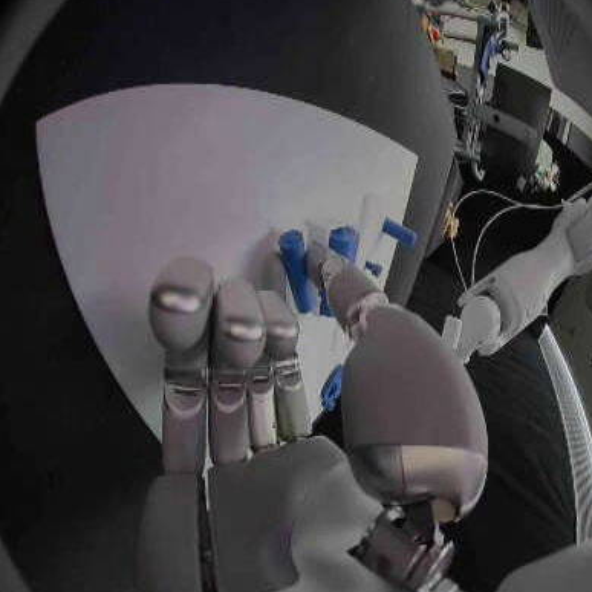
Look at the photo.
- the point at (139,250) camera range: 8.0 centimeters.
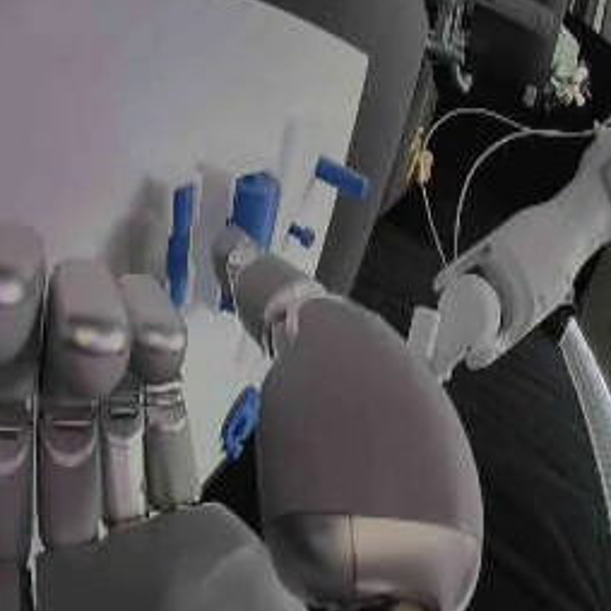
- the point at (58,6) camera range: 5.9 centimeters.
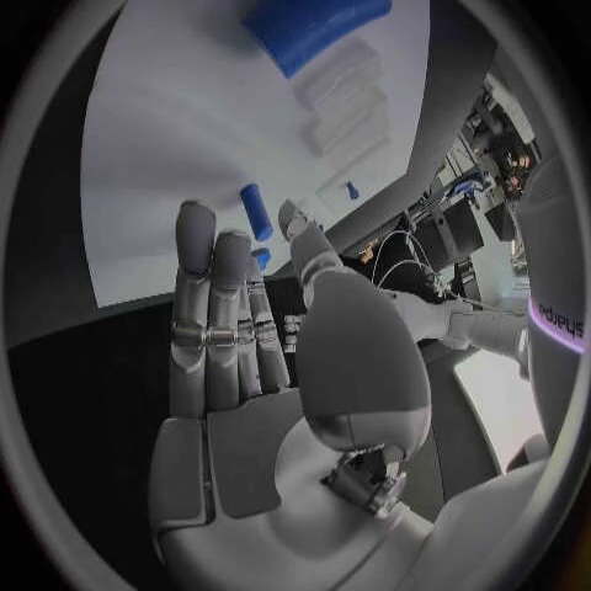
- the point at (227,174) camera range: 11.5 centimeters.
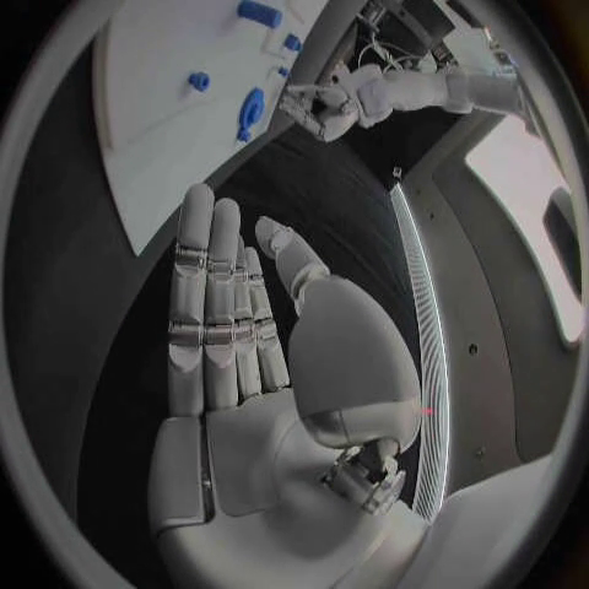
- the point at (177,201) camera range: 17.8 centimeters.
